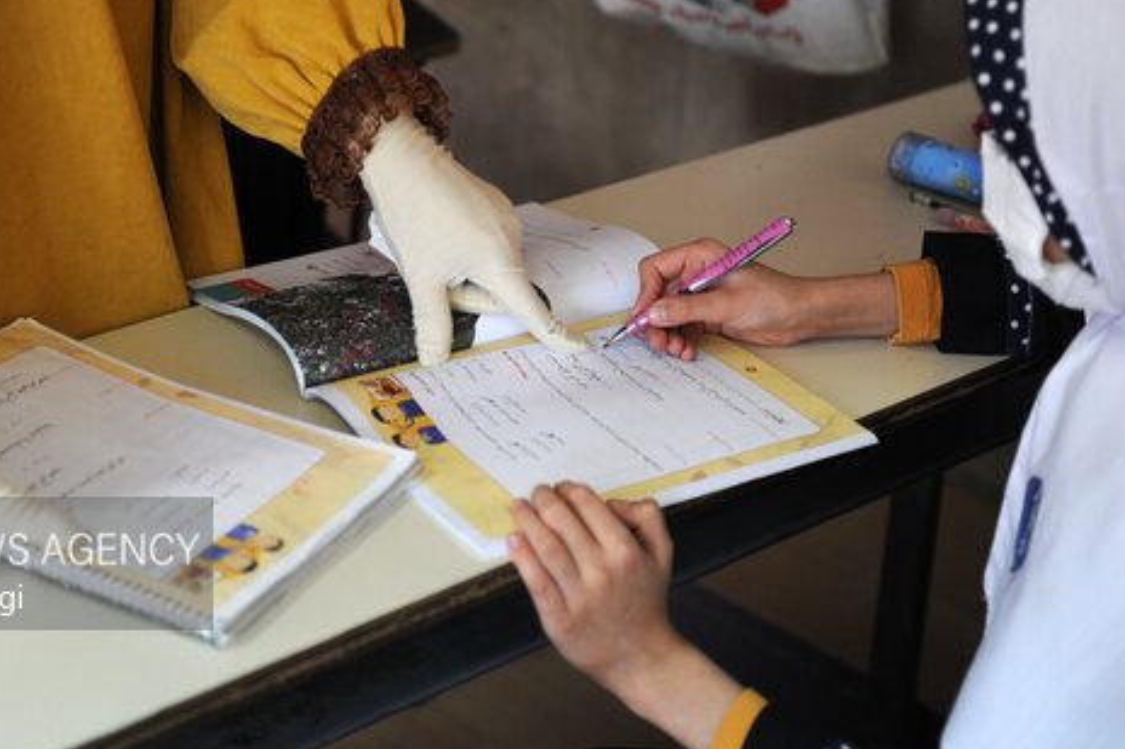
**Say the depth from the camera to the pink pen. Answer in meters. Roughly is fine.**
Roughly 1.4 meters.

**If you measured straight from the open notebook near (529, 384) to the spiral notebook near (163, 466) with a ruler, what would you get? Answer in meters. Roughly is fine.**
Roughly 0.2 meters.

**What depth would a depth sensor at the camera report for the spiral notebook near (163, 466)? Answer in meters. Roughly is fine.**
Maybe 1.2 meters.

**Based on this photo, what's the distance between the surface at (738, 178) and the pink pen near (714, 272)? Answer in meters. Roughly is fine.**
About 0.3 meters.

